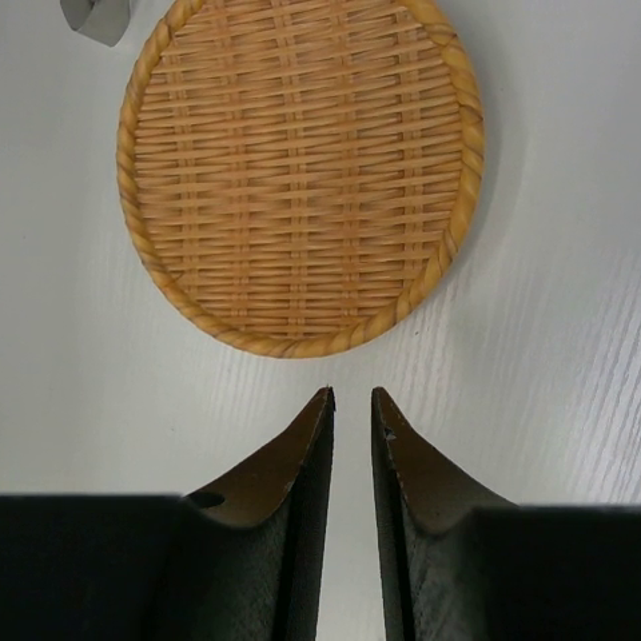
The lateral shift required before the jaws line up with the woven orange plate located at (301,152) is 2.4 cm to the left.
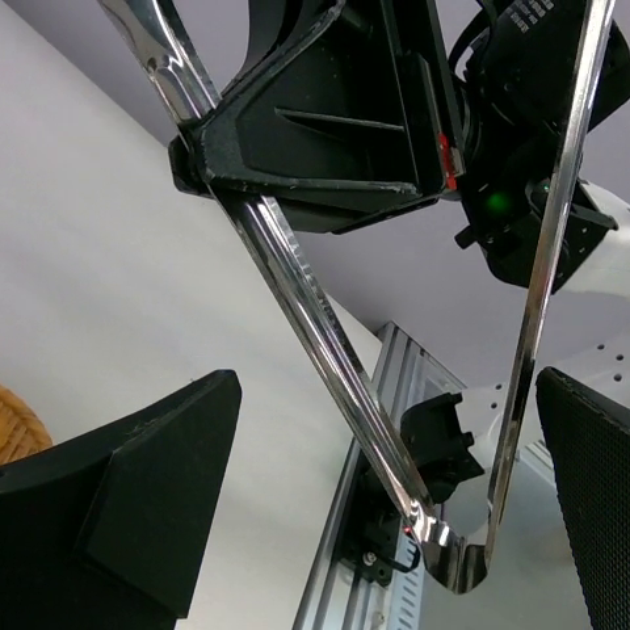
The lateral shift required before the jaws line up with the woven plate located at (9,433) is 25.4 cm to the left.
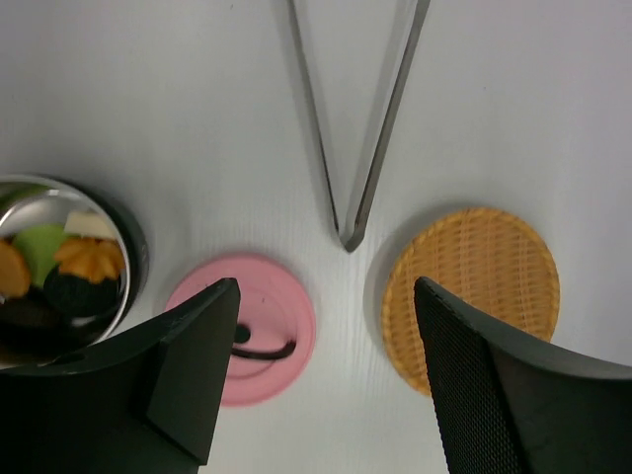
The lateral shift required before the jaws line up with the woven orange plate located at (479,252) is 13.9 cm to the right.
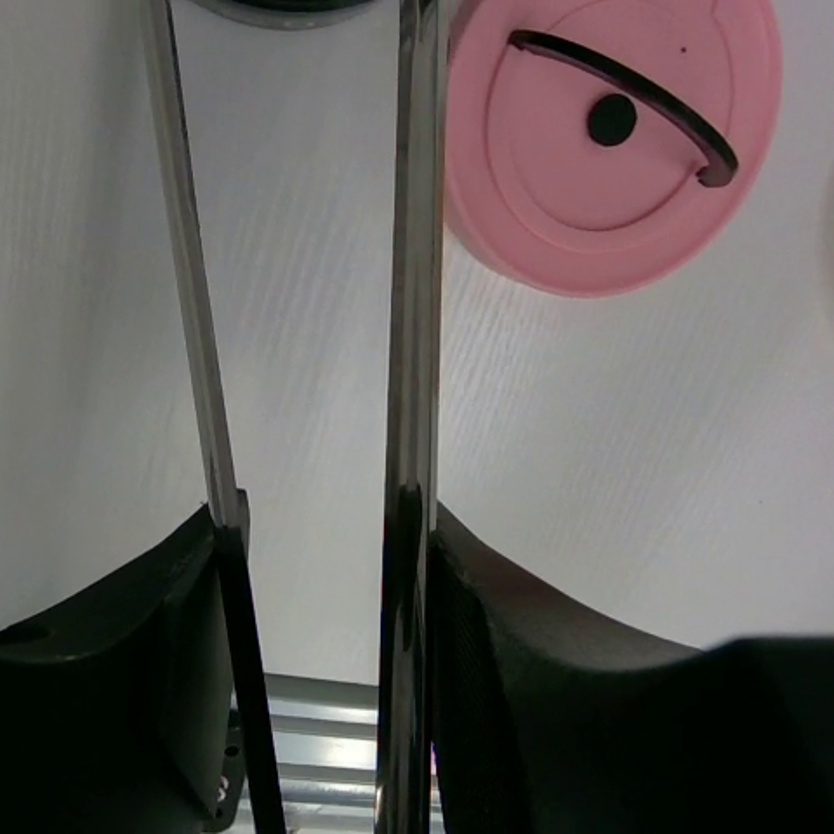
The lateral shift required before the jaws line up with the pink round lid is 9.2 cm to the right.
